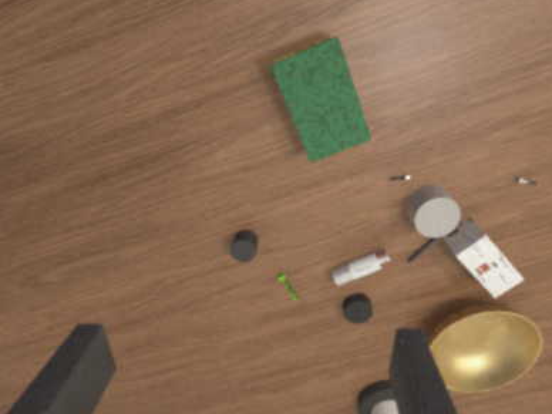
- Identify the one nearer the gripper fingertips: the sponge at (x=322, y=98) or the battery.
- The closer one is the sponge.
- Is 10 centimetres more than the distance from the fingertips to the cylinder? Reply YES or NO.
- NO
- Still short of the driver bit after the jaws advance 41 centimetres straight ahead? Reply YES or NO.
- NO
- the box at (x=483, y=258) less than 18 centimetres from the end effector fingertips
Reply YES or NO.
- NO
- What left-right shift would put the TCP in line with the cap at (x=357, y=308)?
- About 8.5 centimetres to the right, I think.
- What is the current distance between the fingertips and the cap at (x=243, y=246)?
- It's 29.2 centimetres.
